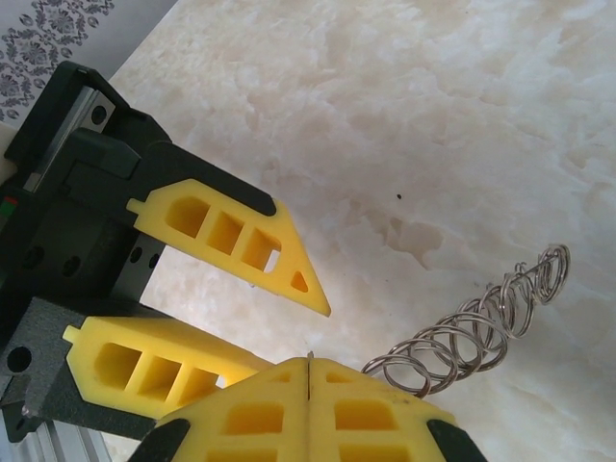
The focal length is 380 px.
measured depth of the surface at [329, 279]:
27 cm
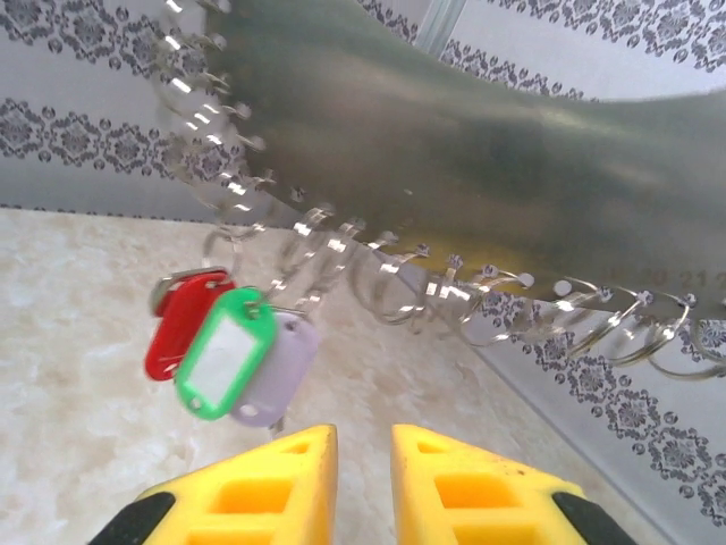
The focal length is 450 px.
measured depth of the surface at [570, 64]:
60 cm
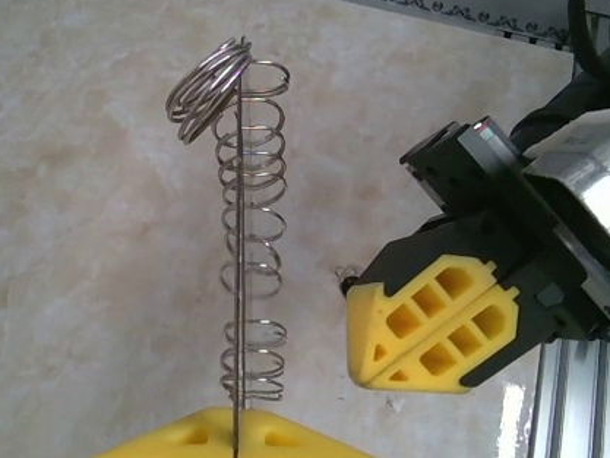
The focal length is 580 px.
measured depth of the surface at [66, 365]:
46 cm
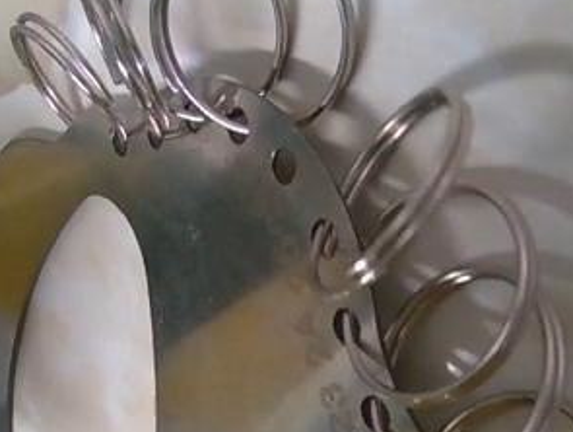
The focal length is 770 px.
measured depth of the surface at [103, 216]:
12 cm
